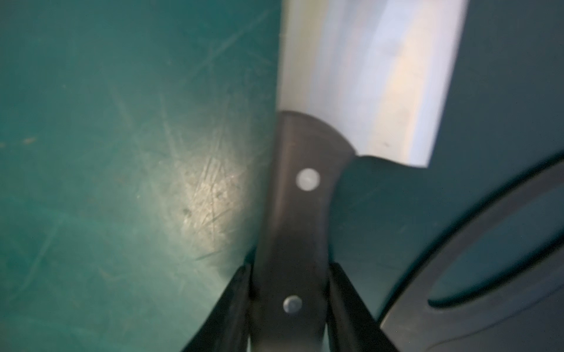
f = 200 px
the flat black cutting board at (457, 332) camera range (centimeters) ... 10.2
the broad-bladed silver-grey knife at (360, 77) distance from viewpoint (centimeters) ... 6.9
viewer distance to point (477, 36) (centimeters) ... 7.5
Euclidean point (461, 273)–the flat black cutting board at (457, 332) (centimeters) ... 3.2
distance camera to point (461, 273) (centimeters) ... 9.6
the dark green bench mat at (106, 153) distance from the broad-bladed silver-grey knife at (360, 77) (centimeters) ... 10.2
